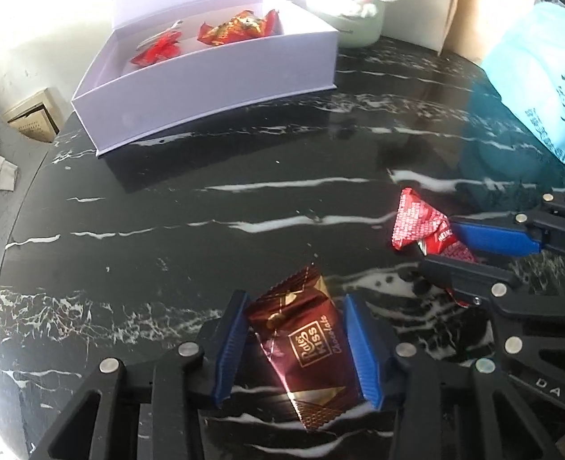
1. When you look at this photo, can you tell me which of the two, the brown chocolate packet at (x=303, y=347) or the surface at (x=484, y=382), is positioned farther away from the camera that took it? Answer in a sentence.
Of the brown chocolate packet at (x=303, y=347) and the surface at (x=484, y=382), the more remote from the camera is the brown chocolate packet at (x=303, y=347).
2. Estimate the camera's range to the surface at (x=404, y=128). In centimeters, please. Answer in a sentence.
The surface at (x=404, y=128) is at a depth of 19.9 cm.
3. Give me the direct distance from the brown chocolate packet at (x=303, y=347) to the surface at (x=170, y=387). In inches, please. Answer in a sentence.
The direct distance between the brown chocolate packet at (x=303, y=347) and the surface at (x=170, y=387) works out to 2.4 in.
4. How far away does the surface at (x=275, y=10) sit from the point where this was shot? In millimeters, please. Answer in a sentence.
The surface at (x=275, y=10) appears at a camera distance of 268 mm.
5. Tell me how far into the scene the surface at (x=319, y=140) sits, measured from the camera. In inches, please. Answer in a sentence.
Along the camera's viewing axis, the surface at (x=319, y=140) is 7.5 in out.
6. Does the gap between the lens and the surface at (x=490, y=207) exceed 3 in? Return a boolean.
True
